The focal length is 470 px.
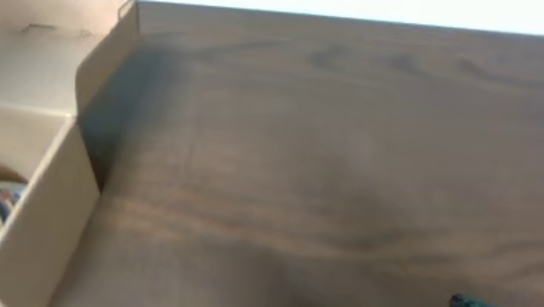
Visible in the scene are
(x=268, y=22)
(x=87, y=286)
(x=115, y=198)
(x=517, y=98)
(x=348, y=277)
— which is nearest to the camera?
(x=87, y=286)

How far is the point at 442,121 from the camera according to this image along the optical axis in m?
0.498

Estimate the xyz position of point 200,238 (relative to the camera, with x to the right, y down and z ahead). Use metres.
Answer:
(-0.060, 0.071, 0.385)

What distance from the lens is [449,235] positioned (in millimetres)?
409

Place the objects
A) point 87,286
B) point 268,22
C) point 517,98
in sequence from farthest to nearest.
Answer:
1. point 268,22
2. point 517,98
3. point 87,286

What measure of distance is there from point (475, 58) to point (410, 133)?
15.6 cm

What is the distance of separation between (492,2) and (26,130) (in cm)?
53.3

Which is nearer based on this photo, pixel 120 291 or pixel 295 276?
pixel 120 291

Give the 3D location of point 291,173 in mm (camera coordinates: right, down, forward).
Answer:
(16, 19, 438)

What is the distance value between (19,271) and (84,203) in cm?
9.0

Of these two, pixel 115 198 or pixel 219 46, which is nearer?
pixel 115 198

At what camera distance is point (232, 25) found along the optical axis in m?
0.581

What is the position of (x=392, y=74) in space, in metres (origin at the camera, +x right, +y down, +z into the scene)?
(0.130, -0.087, 0.540)

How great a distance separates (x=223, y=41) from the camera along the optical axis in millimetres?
560

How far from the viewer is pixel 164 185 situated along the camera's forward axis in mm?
417

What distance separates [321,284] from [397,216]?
0.316 feet

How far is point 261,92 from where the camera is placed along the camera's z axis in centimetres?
50.6

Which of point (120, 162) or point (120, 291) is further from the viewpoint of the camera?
point (120, 162)

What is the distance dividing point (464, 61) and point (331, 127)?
195 millimetres

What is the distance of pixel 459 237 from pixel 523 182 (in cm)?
9.4

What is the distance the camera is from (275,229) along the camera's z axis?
397 millimetres

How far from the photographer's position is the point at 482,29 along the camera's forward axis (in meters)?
0.608

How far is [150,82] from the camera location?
503 mm
